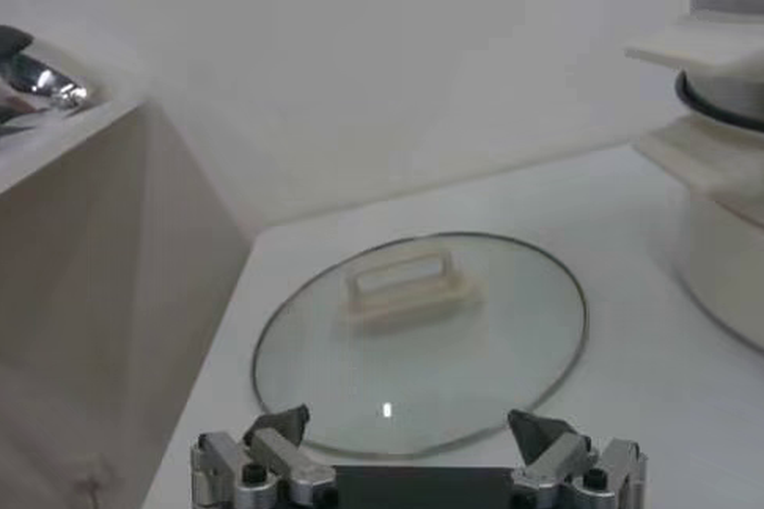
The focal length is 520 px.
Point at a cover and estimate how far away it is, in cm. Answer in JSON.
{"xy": [420, 340], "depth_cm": 42.7}
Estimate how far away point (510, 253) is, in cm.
49.2
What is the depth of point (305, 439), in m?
0.37
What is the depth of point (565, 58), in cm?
57.4
